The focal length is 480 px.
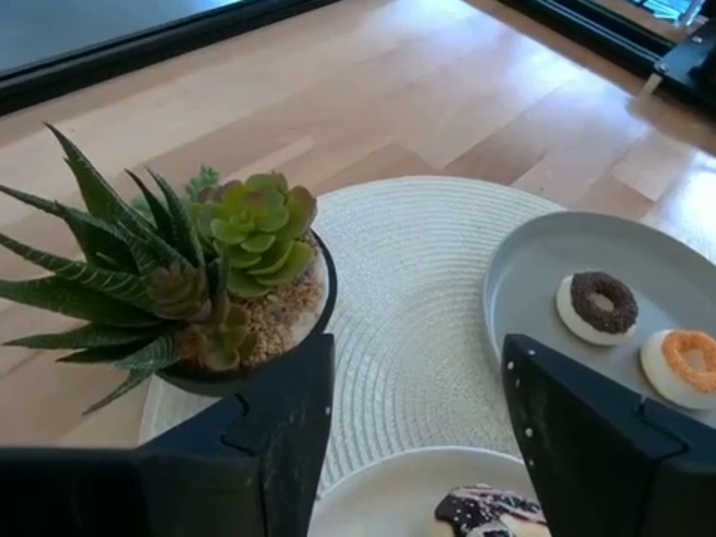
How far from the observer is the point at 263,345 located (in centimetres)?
21.1

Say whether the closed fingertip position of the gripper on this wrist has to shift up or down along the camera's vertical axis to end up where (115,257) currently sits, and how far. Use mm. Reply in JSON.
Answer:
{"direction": "up", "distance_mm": 24}

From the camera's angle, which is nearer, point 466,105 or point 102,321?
point 102,321

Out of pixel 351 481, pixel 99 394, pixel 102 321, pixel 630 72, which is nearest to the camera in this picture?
pixel 102 321

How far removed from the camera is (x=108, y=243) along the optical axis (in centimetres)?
16.8

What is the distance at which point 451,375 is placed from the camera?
0.280m

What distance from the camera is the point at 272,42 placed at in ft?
1.526

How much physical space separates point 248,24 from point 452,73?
0.679 feet

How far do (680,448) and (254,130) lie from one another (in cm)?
37.2

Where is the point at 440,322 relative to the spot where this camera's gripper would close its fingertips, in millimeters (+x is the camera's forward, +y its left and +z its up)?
(191, -41, -14)

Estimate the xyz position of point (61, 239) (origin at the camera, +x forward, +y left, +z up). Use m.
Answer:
(0.298, 0.183, 0.018)

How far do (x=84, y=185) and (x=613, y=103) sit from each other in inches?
20.33

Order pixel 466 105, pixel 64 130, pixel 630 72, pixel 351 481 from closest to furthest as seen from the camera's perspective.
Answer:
1. pixel 351 481
2. pixel 64 130
3. pixel 466 105
4. pixel 630 72

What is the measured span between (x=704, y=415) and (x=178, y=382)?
29.4cm

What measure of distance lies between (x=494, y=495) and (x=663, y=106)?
0.497 m

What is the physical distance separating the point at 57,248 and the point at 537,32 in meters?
0.554

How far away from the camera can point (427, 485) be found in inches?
9.02

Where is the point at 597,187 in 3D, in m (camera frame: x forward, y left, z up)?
(0.415, -0.207, 0.070)

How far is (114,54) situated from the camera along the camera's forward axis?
0.392 m

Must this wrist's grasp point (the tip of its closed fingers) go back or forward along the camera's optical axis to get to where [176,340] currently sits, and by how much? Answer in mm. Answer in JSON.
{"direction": "forward", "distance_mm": 72}

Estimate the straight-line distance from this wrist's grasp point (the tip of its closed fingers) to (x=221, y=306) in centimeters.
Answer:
10.1

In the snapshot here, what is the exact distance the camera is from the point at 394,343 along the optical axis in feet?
0.942

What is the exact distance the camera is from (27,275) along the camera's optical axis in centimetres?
27.9

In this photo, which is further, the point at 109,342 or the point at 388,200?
the point at 388,200

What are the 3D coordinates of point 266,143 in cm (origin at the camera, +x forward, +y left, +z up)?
(37.8, 7.1, 9.7)

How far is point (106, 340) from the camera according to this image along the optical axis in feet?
0.587
